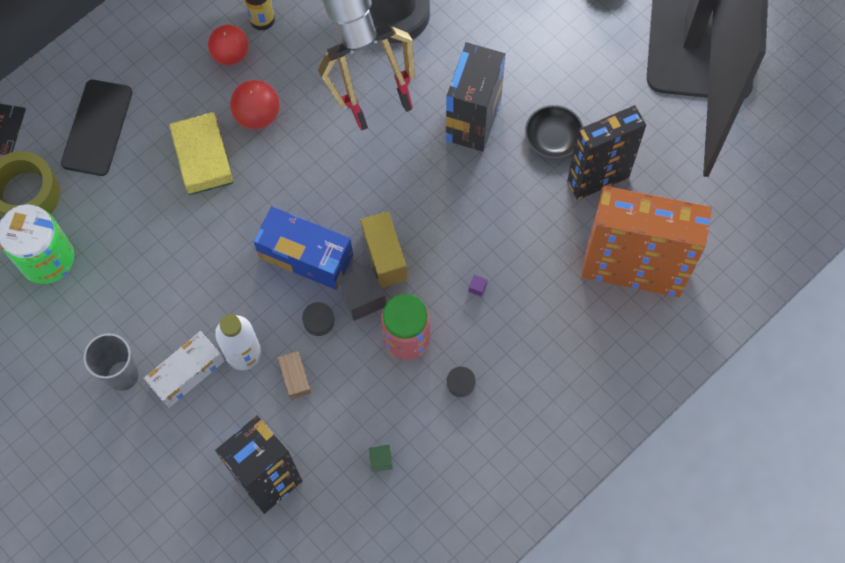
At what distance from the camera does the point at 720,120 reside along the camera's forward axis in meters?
1.933

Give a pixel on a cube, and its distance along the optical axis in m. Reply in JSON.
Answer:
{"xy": [477, 285], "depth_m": 2.096}

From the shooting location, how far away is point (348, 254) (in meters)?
2.098

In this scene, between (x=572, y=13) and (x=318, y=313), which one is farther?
(x=572, y=13)

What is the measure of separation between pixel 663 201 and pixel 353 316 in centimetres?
49.3

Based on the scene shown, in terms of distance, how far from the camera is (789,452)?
2746mm

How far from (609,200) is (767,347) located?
40.43 inches

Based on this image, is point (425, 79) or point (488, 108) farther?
point (425, 79)

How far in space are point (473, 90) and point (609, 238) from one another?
1.015 ft

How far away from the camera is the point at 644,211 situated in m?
1.920

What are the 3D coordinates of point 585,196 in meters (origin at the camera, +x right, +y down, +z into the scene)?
(0.256, -0.133, 2.165)

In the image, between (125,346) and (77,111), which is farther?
(77,111)

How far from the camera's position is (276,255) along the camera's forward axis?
2.083m

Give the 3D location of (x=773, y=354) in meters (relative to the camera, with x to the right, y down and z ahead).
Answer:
(0.714, 0.148, 2.814)

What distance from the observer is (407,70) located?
74.61 inches

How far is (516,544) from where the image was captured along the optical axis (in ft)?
6.521

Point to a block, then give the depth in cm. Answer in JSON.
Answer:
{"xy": [384, 249], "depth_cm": 207.0}

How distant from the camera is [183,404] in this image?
2062 mm

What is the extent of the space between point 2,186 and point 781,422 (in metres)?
1.561
